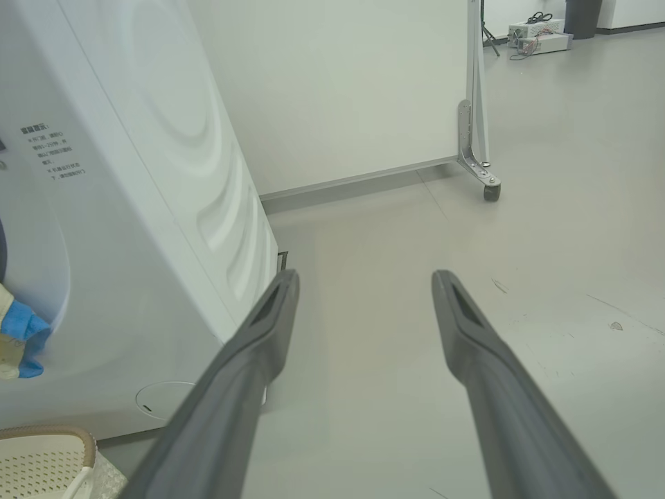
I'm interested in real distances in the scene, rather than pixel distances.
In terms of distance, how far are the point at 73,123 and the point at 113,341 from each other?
8.37 inches

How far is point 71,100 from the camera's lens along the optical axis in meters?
0.24

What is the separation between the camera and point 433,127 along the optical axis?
2.747ft

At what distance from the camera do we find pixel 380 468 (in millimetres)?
365

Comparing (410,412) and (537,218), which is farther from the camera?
(537,218)

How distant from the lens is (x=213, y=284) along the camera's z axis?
380 mm

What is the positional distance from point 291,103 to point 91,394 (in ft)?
2.12

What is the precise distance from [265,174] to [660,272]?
0.81 metres

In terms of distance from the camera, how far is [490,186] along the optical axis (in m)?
0.78

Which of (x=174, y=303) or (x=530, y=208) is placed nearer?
(x=174, y=303)

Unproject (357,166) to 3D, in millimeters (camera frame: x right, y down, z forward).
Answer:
(62, -206, 874)

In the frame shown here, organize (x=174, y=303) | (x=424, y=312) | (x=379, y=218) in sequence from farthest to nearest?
(x=379, y=218)
(x=424, y=312)
(x=174, y=303)

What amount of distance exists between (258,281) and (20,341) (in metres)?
0.30

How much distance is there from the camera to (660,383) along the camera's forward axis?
370 mm

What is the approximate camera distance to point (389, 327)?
1.780 feet

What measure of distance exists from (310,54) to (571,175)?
67.0cm

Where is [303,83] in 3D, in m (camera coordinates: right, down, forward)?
(-0.061, -0.350, 0.756)

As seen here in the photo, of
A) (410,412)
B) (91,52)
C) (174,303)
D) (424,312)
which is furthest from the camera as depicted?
(424,312)

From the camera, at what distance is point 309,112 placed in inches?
31.10

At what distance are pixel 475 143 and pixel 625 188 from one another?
34.7 cm

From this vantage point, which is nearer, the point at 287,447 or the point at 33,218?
the point at 33,218

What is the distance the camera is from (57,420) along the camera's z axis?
41.1 centimetres

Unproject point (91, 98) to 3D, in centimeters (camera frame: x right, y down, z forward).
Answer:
(-17.1, -10.6, 25.6)
